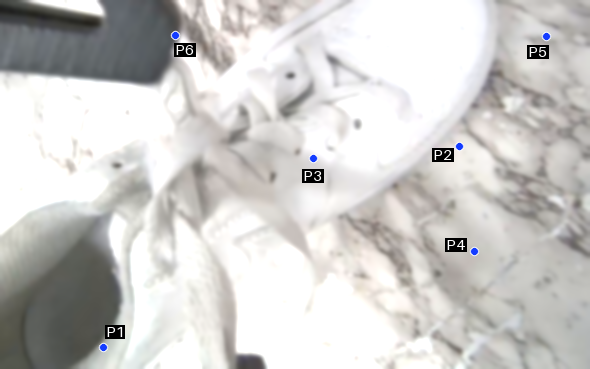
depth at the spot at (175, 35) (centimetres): 7.3
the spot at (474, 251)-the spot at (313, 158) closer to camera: spot at (313, 158)
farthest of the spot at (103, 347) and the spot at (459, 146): spot at (459, 146)
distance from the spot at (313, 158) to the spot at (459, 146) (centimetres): 10.5
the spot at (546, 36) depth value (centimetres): 22.8
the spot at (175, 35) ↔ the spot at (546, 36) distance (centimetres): 22.2
